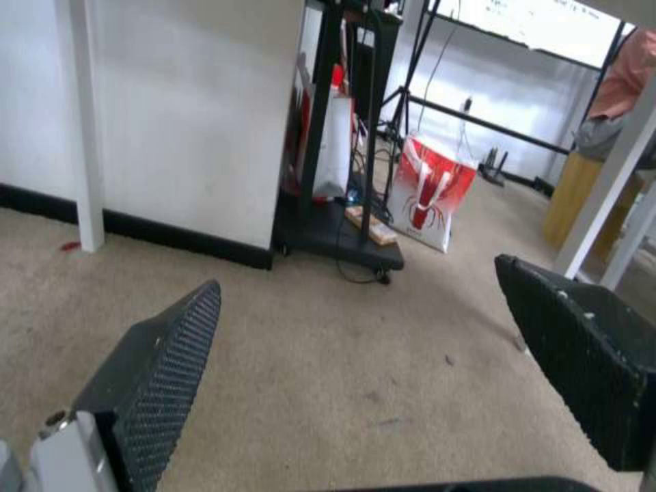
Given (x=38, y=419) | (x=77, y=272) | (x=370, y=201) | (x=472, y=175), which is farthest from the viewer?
(x=472, y=175)

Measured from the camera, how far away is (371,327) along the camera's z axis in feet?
2.836

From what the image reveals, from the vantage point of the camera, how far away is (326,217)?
1.095 metres

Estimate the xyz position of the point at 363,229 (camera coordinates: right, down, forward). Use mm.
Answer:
(112, -56, 1040)

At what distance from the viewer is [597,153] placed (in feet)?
5.492

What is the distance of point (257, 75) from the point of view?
0.750 metres

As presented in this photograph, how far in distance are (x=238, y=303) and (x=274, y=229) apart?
0.651 feet

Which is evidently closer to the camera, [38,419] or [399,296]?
[38,419]

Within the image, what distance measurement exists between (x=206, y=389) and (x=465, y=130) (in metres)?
2.794

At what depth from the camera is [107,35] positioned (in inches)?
27.70

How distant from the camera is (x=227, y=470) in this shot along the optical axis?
508 millimetres

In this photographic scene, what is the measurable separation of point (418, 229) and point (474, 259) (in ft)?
0.893

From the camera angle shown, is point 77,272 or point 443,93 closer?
point 77,272

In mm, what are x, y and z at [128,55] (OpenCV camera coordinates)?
(-437, -326, 719)

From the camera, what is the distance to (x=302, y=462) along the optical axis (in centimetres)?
54.6

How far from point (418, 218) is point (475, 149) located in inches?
75.00

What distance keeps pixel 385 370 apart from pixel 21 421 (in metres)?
0.642

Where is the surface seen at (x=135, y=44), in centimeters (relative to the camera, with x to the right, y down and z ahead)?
(-41.8, -34.2, 71.3)

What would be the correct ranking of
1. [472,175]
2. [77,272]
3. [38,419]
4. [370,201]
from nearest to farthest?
[38,419] < [77,272] < [370,201] < [472,175]

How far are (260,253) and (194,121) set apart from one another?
29.5 centimetres

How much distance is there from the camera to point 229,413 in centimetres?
57.9

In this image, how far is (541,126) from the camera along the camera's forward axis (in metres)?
2.856
